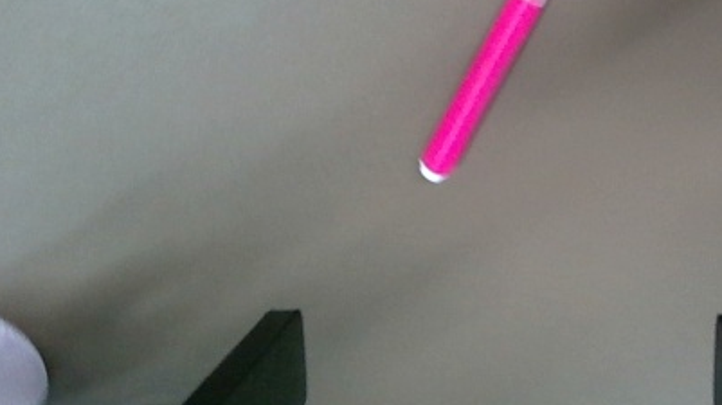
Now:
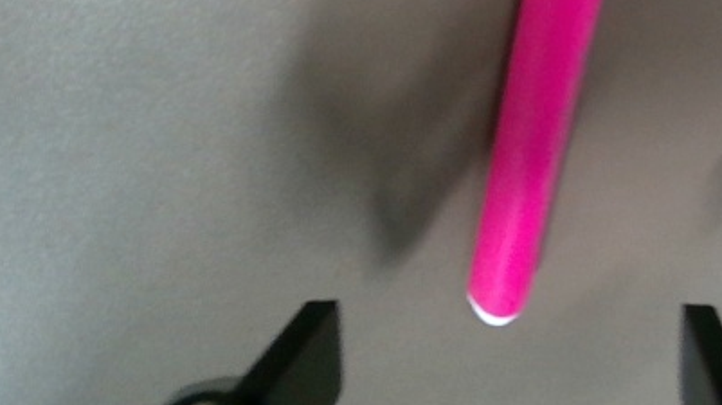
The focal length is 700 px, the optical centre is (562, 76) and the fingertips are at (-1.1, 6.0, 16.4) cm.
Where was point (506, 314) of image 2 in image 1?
[444, 172]
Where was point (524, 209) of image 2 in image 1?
[471, 110]
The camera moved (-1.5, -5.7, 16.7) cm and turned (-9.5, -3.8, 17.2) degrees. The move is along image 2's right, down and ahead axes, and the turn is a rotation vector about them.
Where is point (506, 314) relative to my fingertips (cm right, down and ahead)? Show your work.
Same point in image 1: (444, 172)
Lens distortion: small
Corrected for the turn = (444, 172) rotated by (9.5, 3.8, -17.2) degrees = (508, 80)
Disparity in y = 80 − 314 = -234 px
Pixels from centre = 80 − 76 = 4 px
Depth = (focal length × move down − pixels from centre × move ahead) ÷ disparity = (700 × (-5.7) − 4 × 16.7) ÷ (-234) = (-3990 − 66.8) ÷ (-234) = -4056.8 ÷ (-234) = 17.3 cm
Right of the camera = (x − centre x) × depth ÷ focal length = (506 − 562) × 17.3 ÷ 700 = -1.4 cm
Down from the camera = (y − centre y) × depth ÷ focal length = (314 − 76) × 17.3 ÷ 700 = 5.9 cm
From the fingertips = (right, down, depth) − fingertips = (-1.4, 5.9, 17.3) − (-1.1, 6.0, 16.4) = (-0.3, -0.1, 0.9) cm
If I closed now, would that point be between the fingertips? maybe
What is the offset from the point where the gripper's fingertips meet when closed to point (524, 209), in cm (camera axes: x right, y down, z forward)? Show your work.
Same point in image 1: (471, 110)
Lens distortion: small
Corrected for the turn = (471, 110) rotated by (9.5, 3.8, -17.2) degrees = (514, 14)
Disparity in y = 14 − 209 = -195 px
Pixels from centre = 14 − 76 = -62 px
Depth = (focal length × move down − pixels from centre × move ahead) ÷ disparity = (700 × (-5.7) − (-62) × 16.7) ÷ (-195) = (-3990 − (-1035.4)) ÷ (-195) = -2954.6 ÷ (-195) = 15.2 cm
Right of the camera = (x − centre x) × depth ÷ focal length = (524 − 562) × 15.2 ÷ 700 = -0.8 cm
Down from the camera = (y − centre y) × depth ÷ focal length = (209 − 76) × 15.2 ÷ 700 = 2.9 cm
From the fingertips = (right, down, depth) − fingertips = (-0.8, 2.9, 15.2) − (-1.1, 6.0, 16.4) = (0.3, -3.1, -1.2) cm
If I closed now, would that point be between the fingertips? no
